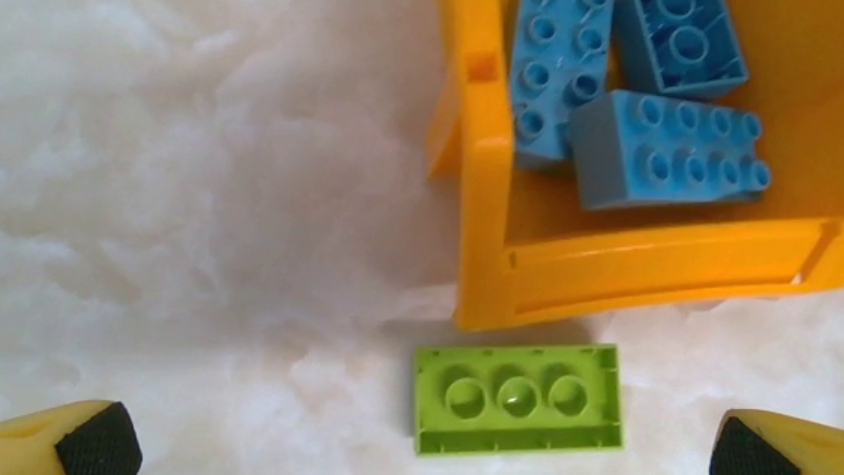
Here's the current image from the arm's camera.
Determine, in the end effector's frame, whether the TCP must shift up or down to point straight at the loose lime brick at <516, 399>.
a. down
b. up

a

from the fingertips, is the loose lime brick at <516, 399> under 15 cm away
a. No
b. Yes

b

